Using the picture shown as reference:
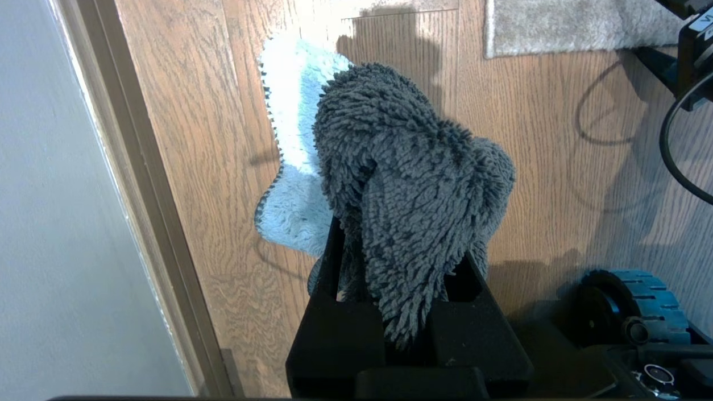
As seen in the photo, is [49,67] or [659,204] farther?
[659,204]

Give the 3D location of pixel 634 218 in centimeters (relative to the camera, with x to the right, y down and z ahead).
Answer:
(39.7, 2.5, 52.3)

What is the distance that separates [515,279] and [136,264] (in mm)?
547

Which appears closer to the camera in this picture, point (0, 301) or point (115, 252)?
point (0, 301)

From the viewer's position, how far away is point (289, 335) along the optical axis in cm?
63.4

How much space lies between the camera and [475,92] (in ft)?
1.52

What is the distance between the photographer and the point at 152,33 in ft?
1.48

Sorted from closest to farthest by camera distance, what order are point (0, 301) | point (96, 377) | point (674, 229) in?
point (0, 301), point (96, 377), point (674, 229)

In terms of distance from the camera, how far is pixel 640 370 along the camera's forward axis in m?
0.38

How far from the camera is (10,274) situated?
327 millimetres

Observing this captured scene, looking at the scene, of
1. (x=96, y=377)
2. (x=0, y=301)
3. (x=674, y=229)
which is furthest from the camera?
(x=674, y=229)

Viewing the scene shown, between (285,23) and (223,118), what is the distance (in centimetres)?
14.5

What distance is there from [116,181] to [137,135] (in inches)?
2.53

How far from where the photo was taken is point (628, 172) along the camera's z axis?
49.6 cm

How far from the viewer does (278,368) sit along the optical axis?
66.9 centimetres

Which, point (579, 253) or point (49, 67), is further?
point (579, 253)

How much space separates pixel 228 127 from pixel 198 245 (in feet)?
0.65

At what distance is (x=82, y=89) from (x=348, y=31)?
30.5 centimetres

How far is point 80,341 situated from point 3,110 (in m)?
0.24

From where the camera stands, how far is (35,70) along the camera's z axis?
0.36m

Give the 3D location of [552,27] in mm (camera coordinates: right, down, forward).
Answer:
(228, -201, 429)

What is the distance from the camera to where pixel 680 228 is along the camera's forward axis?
1.727 feet

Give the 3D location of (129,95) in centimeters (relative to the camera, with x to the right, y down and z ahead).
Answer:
(-28.0, -12.9, 45.7)
